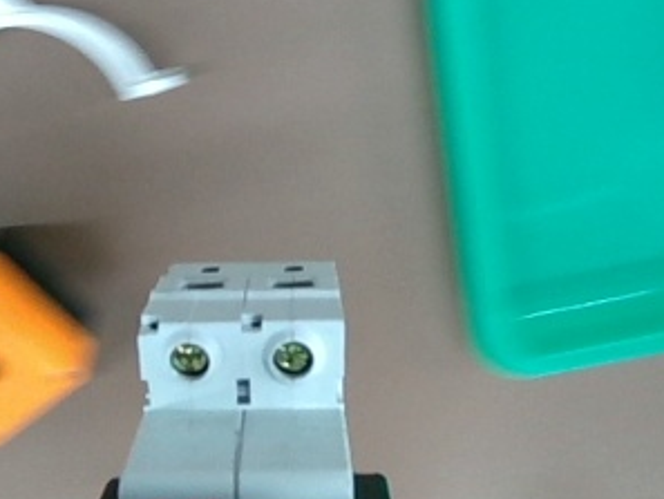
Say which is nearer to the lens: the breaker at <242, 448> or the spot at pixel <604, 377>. the breaker at <242, 448>
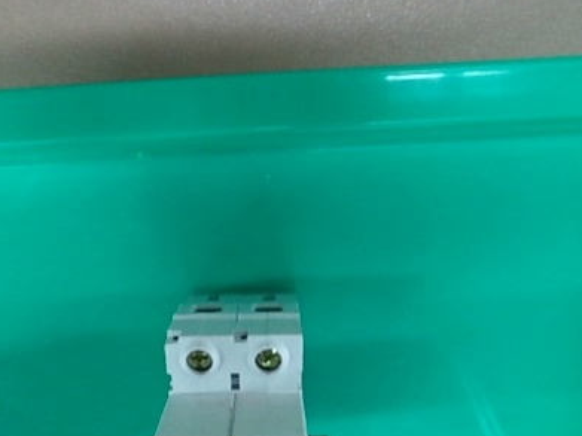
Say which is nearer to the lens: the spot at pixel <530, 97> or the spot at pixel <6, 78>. the spot at pixel <530, 97>
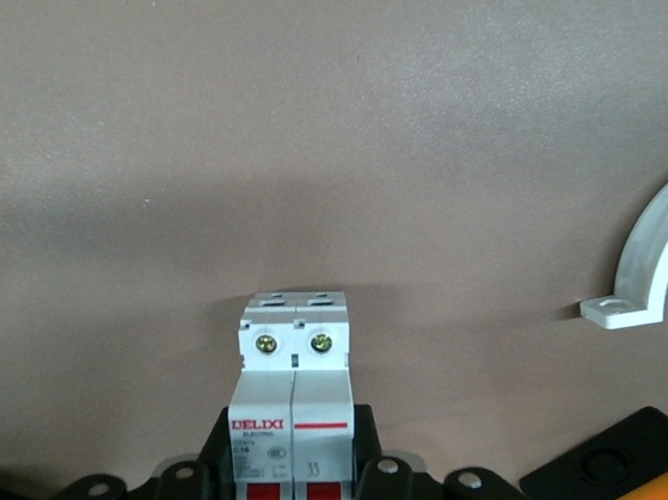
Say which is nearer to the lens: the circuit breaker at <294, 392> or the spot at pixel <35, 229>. the circuit breaker at <294, 392>
